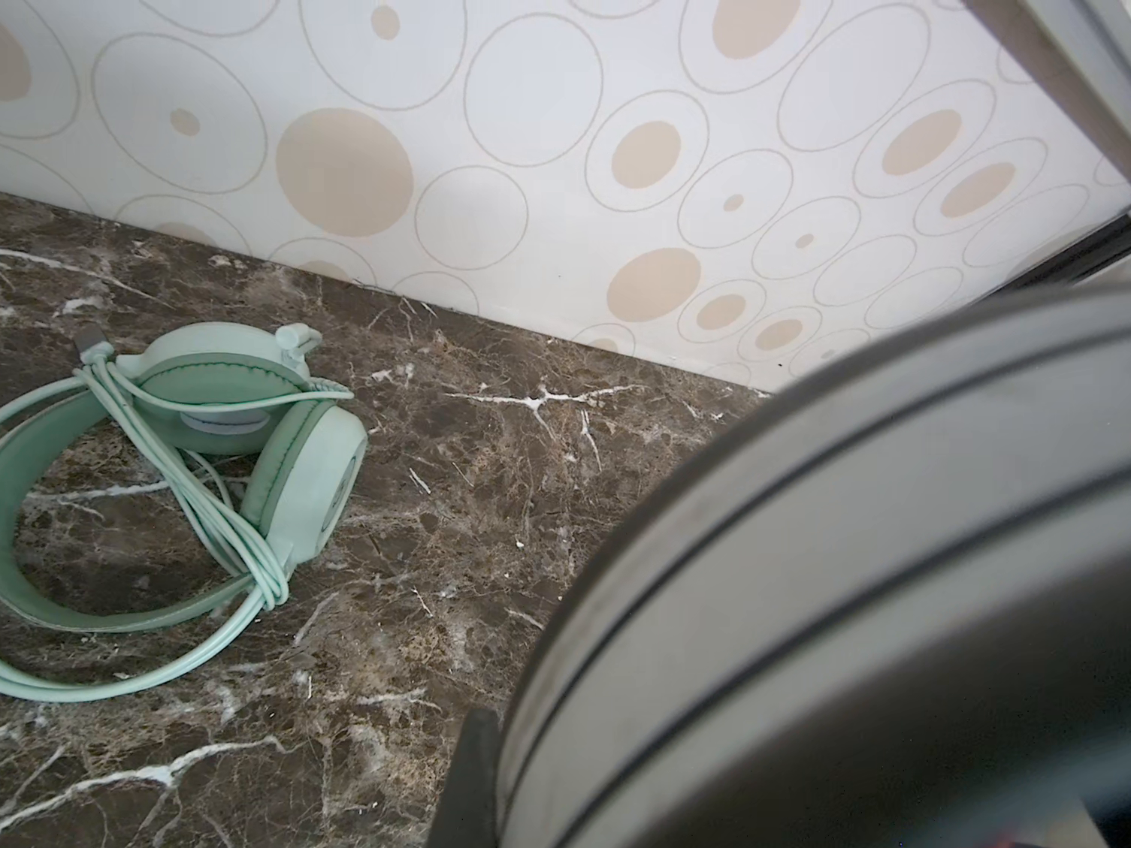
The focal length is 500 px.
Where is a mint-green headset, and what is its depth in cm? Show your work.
Pixel: (218, 389)
Opposite edges: (35, 390), (245, 625)
Span in pixels = √((245 - 35)² + (625 - 390)²) = 315 px
True span ≈ 17.4 cm
Depth = focal length · true span / span in pixels = 500 · 17.4 / 315 = 27.6 cm
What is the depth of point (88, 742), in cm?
27.2
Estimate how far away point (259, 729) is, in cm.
30.9
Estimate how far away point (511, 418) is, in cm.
50.9
